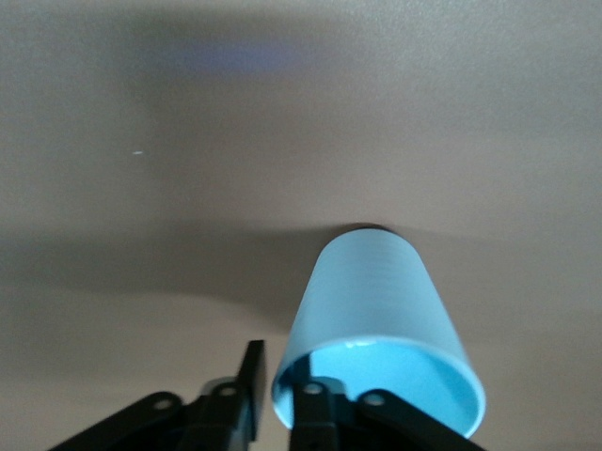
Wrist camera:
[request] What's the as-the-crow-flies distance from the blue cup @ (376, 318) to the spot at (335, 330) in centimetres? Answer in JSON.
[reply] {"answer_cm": 1.4}
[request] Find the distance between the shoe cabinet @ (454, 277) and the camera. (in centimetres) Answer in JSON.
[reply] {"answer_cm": null}
